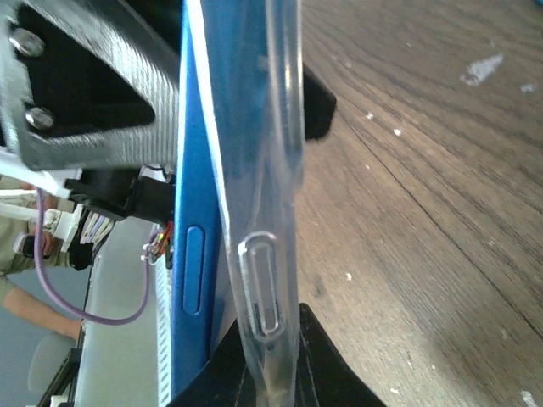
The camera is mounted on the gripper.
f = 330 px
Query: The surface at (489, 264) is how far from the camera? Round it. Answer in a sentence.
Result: The photo places the surface at (489, 264) at a depth of 0.15 m.
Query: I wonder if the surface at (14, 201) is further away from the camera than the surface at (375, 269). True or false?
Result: true
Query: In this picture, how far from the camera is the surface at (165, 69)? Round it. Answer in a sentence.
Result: The photo places the surface at (165, 69) at a depth of 0.08 m.
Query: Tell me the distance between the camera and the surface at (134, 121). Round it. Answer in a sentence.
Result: From the viewpoint of this photo, the surface at (134, 121) is 0.09 m away.
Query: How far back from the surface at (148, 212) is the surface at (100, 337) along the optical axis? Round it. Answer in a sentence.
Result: Depth-wise, the surface at (100, 337) exceeds the surface at (148, 212) by 0.17 m.
